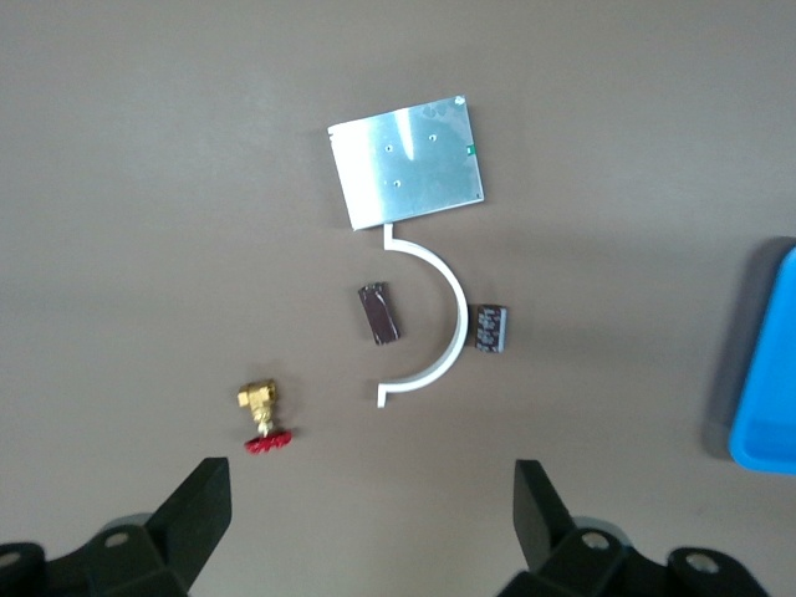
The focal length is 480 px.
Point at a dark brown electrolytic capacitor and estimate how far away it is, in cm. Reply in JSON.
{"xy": [374, 297], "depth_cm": 49.8}
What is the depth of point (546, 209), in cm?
50.2
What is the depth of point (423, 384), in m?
0.520
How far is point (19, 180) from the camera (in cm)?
49.2
